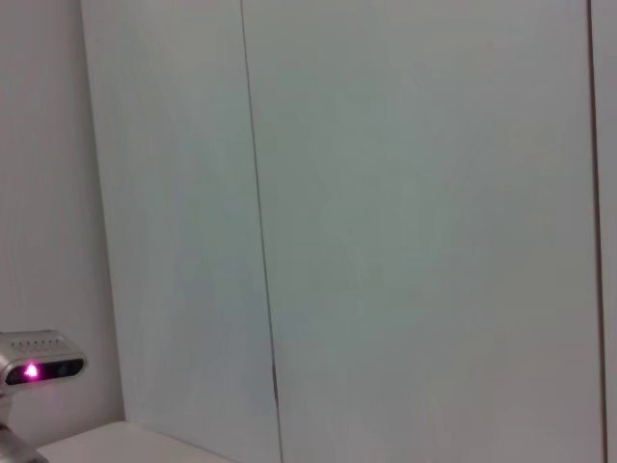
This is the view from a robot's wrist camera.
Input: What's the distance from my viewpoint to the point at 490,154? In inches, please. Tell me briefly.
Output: The depth of the point at 490,154 is 20.8 inches.
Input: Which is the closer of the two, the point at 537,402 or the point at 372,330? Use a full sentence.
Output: Comparing the point at 537,402 and the point at 372,330, the smaller distance from the camera belongs to the point at 537,402.
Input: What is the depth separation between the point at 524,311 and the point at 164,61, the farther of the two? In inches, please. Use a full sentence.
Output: Along the optical axis, the point at 164,61 is offset behind the point at 524,311 by 13.8 inches.
